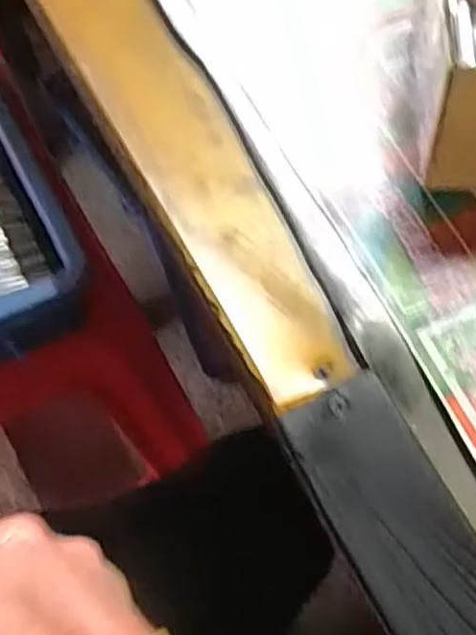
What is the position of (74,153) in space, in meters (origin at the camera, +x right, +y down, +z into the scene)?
(-0.259, -0.247, 1.244)

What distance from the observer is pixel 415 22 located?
415 millimetres

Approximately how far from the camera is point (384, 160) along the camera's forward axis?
14.60 inches

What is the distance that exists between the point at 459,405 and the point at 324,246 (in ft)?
0.33

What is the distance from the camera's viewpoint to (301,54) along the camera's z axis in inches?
16.08

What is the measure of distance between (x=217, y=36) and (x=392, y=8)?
9.9 cm

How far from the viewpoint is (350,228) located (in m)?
0.35

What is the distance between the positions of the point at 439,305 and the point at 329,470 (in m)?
0.10

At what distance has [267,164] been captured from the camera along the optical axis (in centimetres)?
37.4

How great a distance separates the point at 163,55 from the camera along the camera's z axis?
16.22 inches

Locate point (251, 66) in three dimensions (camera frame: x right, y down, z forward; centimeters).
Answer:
(1.1, -12.8, 41.0)

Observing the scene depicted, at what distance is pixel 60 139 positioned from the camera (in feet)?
4.11

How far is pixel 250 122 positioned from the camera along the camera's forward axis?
38.9cm

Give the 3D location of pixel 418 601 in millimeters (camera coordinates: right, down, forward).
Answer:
(72, 113, 250)

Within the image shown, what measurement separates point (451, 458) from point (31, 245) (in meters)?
0.33

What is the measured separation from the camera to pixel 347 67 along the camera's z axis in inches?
15.75
